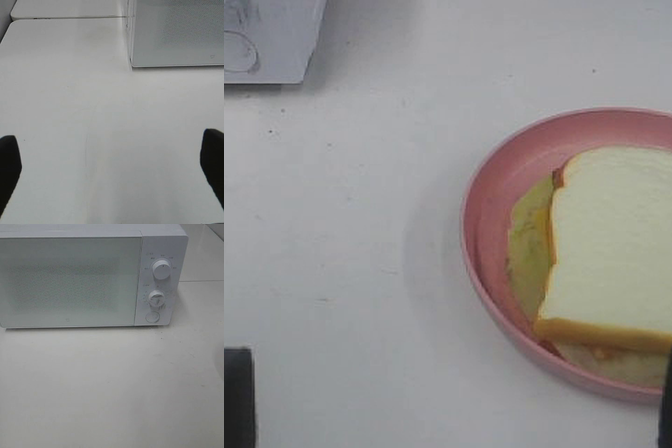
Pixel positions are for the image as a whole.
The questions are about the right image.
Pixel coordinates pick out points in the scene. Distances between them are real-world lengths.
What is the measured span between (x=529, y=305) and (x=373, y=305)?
93 millimetres

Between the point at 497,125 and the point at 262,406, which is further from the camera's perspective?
the point at 497,125

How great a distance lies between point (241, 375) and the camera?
0.111 meters

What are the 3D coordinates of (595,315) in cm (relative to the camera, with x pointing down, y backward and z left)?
(4.6, -35.0, -7.5)

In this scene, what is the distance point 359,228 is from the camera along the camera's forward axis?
0.450 m

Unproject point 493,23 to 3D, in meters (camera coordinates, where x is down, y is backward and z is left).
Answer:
(-0.171, -0.592, -0.039)

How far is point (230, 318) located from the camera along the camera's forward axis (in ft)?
1.343

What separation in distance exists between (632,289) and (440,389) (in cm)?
11.5

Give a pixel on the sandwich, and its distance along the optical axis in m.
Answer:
[643,258], 0.369 m

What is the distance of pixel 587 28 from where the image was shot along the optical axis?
1.923 ft

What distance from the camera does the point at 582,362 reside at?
364 mm

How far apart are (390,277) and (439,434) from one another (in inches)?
4.10

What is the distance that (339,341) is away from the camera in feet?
1.304

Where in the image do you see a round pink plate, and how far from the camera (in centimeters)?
(487,206), 44.0 centimeters

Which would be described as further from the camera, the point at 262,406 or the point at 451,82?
the point at 451,82

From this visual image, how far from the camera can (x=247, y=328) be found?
40.4 centimetres

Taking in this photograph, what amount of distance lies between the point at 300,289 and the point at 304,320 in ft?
0.073

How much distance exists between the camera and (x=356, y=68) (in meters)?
0.556
